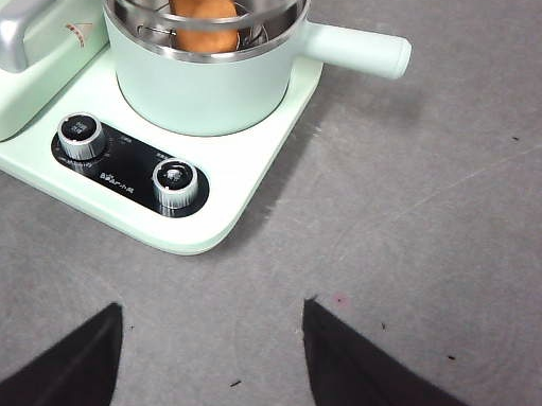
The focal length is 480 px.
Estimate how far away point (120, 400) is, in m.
0.338
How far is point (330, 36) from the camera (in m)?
0.366
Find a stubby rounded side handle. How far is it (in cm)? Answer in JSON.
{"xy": [380, 55], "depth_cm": 36.0}
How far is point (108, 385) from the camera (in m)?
0.110
